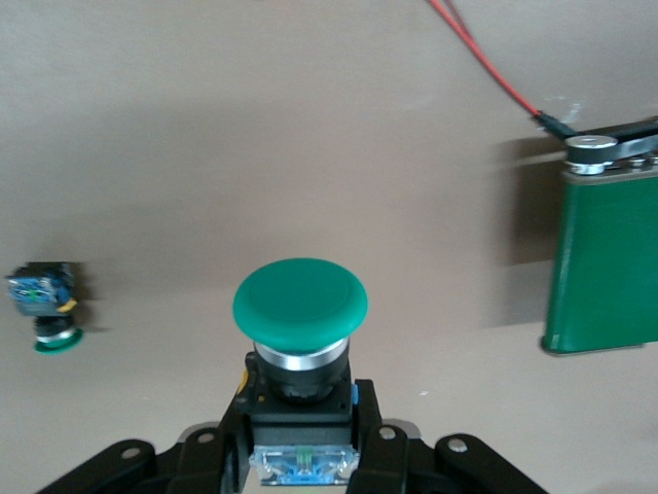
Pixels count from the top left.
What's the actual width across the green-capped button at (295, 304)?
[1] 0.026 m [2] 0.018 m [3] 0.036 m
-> 3
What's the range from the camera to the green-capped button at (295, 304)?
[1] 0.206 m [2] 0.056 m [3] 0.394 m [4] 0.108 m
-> 4
